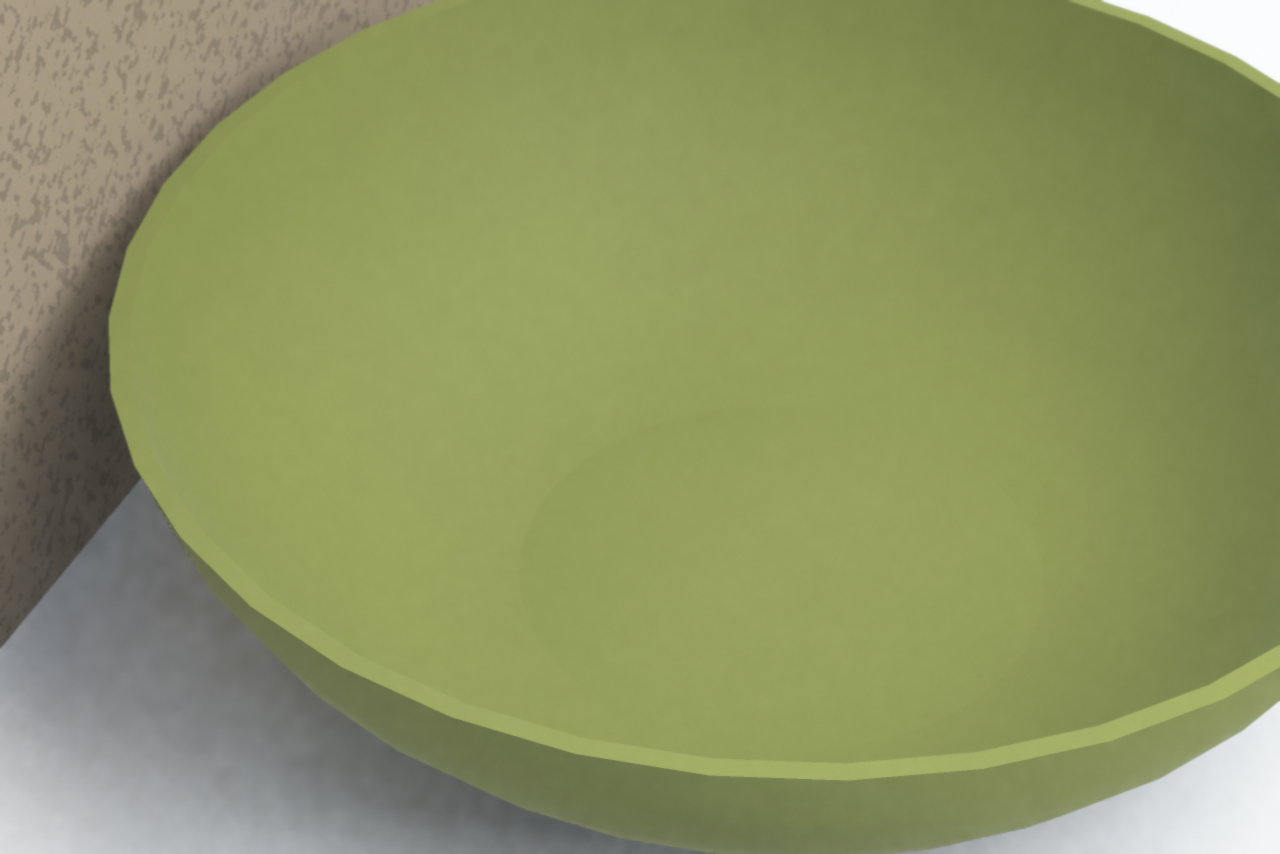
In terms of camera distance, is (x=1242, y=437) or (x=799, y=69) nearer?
(x=1242, y=437)

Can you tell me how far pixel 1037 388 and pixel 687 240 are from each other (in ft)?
0.205

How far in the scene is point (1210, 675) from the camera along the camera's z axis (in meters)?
0.521

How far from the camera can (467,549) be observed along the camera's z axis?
56.0cm

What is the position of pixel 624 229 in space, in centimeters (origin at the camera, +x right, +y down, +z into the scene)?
(-0.3, -3.2, 60.2)

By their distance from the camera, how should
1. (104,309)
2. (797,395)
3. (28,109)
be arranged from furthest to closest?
1. (797,395)
2. (104,309)
3. (28,109)

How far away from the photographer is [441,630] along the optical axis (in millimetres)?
545

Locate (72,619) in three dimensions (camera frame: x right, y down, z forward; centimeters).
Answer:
(-8.5, 2.9, 55.5)

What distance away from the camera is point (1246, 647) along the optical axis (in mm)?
522

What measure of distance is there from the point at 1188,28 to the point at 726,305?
13.1 centimetres

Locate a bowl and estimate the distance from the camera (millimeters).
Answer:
[738, 404], 589 millimeters

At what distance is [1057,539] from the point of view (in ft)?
1.849

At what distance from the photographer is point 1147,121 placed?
23.12 inches

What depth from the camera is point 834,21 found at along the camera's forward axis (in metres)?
0.603

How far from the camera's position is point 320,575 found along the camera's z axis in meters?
0.537

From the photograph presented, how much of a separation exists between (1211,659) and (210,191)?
0.163 m

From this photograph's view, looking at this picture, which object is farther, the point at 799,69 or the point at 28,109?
the point at 799,69

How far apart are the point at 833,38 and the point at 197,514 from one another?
15.0cm
